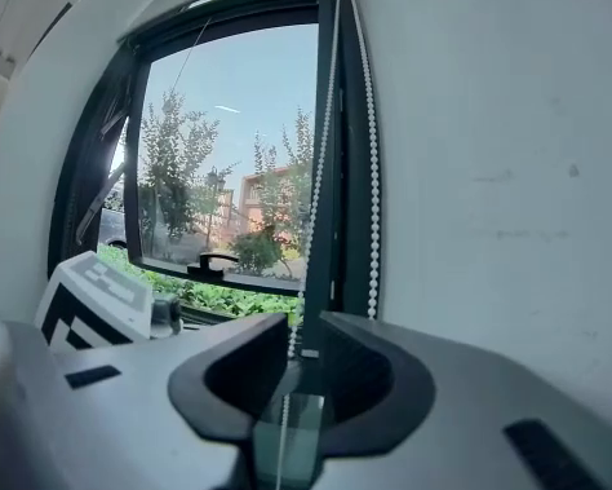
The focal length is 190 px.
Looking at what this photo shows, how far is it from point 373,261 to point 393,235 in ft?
0.121

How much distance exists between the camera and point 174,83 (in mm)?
429

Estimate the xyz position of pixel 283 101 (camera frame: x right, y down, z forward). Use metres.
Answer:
(-0.058, -0.359, 0.410)

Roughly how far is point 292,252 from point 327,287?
0.252 metres

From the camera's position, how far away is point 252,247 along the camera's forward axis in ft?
1.633

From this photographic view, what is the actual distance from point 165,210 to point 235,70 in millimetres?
469

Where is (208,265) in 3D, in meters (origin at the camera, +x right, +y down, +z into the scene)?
(-0.275, 0.064, 0.524)

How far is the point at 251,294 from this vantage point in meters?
0.532

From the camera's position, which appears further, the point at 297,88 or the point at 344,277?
the point at 297,88

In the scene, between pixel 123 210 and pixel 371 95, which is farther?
pixel 123 210

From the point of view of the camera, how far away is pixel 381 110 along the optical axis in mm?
186

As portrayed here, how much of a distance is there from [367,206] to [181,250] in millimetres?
557

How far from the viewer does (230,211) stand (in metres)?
0.487

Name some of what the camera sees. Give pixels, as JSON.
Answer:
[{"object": "thin strand", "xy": [319, 173]}]

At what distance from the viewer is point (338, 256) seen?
0.245 meters

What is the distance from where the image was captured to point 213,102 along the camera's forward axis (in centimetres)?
43.2

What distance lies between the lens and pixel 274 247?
489mm

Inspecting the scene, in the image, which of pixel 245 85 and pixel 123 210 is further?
pixel 123 210
